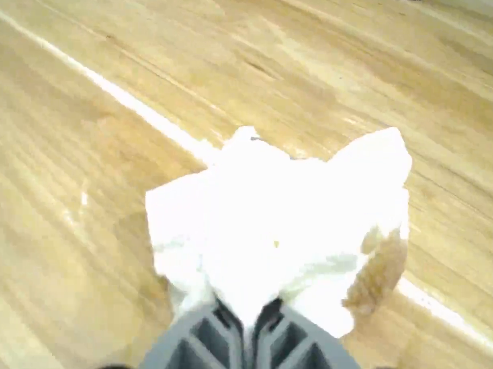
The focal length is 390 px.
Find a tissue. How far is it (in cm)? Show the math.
Position in the image: (259, 228)
Edges: (149, 230), (408, 232)
Size in pixels = √((408 − 149)² + (232 − 230)²) = 259 px
Real size ≈ 8.0 cm
Distance = focal length × real size / size in pixels = 390 × 8.0 / 259 = 12.0 cm
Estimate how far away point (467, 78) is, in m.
0.249
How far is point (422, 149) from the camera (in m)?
0.190
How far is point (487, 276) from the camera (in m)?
0.146
